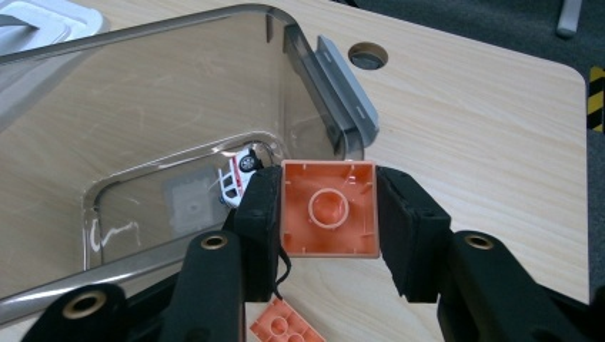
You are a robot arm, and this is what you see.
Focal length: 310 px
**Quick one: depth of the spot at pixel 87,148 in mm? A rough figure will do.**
275

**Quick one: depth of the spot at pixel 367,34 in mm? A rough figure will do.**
399

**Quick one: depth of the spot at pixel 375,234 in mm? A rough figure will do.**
98

